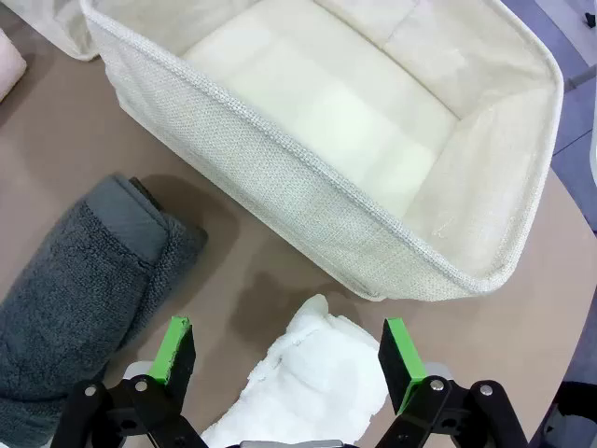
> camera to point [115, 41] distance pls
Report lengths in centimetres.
13.3
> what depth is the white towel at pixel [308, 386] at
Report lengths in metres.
0.174
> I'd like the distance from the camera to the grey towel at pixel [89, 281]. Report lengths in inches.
6.1
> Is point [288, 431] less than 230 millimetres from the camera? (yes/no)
yes
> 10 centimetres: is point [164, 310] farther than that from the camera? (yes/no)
yes
